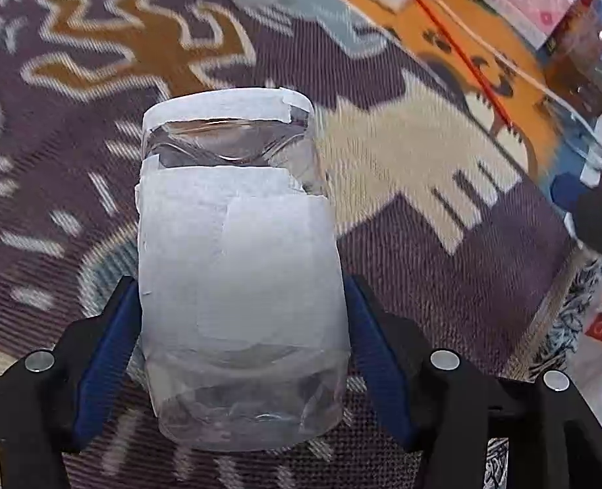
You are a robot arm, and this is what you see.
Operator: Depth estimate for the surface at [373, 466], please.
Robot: The depth is 6.9 inches.
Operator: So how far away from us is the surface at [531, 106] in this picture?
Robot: The camera is 16.5 inches from the surface at [531, 106].
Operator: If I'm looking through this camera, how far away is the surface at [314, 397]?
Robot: I'd say 4.2 inches.
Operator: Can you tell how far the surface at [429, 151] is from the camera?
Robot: It's roughly 11.2 inches from the lens.
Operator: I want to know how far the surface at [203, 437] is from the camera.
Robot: Roughly 4.2 inches.
